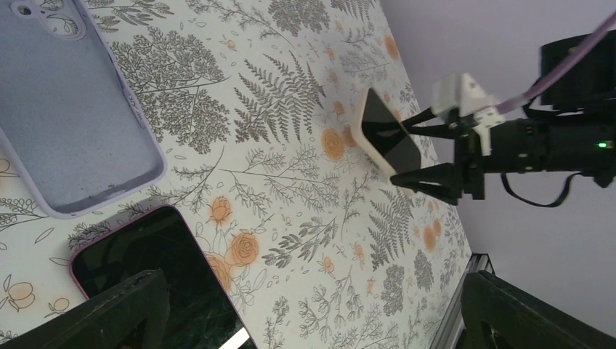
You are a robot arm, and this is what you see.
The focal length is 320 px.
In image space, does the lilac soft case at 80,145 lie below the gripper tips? No.
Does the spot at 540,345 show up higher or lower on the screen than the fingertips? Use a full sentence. The spot at 540,345 is lower in the photo.
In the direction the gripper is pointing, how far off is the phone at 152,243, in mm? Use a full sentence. The approach-axis offset between the TCP and the phone at 152,243 is 96 millimetres.
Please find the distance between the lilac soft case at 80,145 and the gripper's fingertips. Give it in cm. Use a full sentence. Distance from the claw tips to the lilac soft case at 80,145 is estimated at 18.8 centimetres.
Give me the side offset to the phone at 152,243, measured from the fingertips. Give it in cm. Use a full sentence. Lining my fingers up with the phone at 152,243 takes a sideways move of 10.7 centimetres left.
